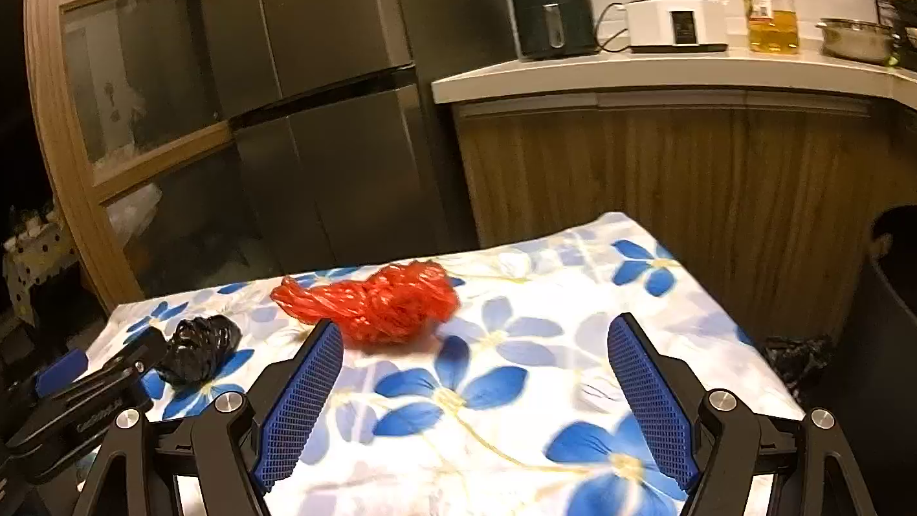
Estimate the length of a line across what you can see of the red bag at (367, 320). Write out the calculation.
True size ≈ 5.2 cm
Edges: (362, 280), (371, 347)
Size in pixels = √((371 − 362)² + (347 − 280)²) = 68 px
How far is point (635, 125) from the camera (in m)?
0.70
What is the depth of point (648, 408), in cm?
8.6
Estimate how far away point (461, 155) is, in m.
0.90
